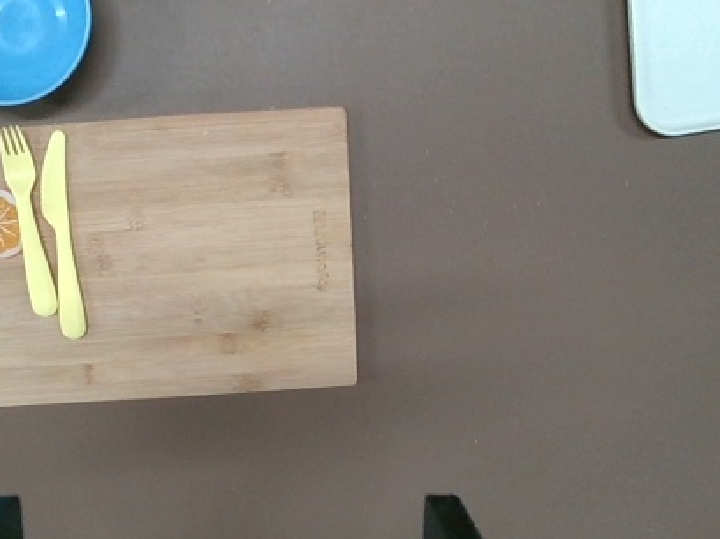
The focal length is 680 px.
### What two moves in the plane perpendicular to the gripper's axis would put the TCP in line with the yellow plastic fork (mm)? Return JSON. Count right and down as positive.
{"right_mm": -188, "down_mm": -58}

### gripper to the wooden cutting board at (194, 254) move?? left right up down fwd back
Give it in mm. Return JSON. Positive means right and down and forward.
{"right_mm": -52, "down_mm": -25, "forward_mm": 410}

